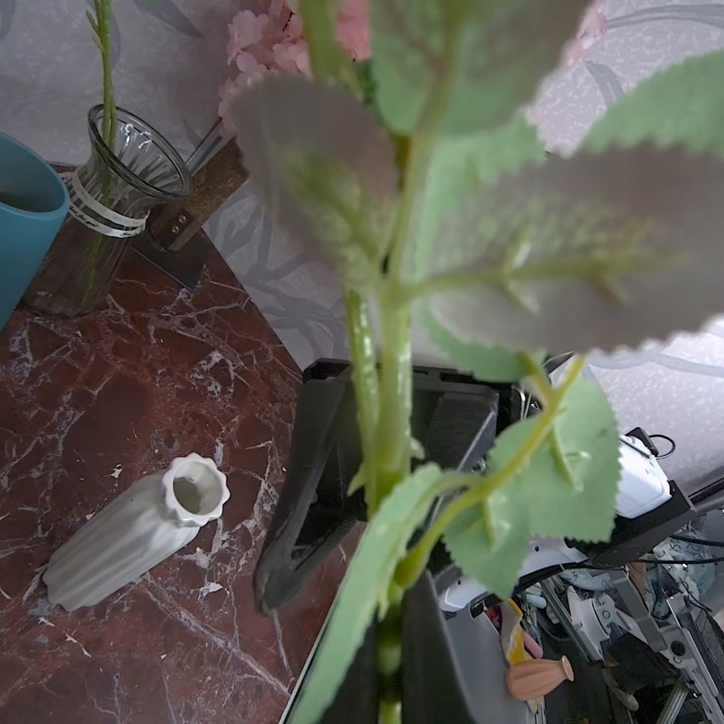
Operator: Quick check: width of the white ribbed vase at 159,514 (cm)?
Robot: 5.6 centimeters
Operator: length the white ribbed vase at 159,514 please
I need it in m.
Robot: 0.181 meters
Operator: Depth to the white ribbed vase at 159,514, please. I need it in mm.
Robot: 290 millimeters
